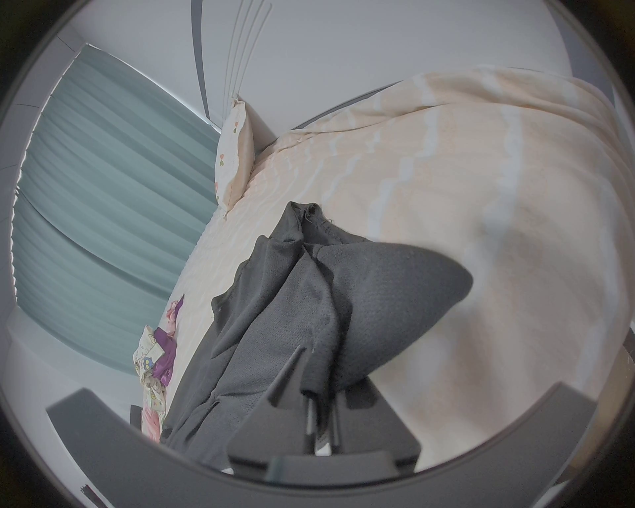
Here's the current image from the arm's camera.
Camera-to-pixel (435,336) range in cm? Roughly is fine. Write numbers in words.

Six centimetres

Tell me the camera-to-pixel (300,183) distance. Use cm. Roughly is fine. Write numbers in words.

Twenty-seven centimetres

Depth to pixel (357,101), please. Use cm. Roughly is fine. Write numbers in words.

Twenty-four centimetres

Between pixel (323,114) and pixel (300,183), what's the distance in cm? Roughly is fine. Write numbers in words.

Twenty-one centimetres

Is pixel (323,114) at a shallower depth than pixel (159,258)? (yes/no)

Yes

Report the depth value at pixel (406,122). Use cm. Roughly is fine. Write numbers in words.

Fifteen centimetres

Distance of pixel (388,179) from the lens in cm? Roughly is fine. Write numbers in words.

Thirteen centimetres

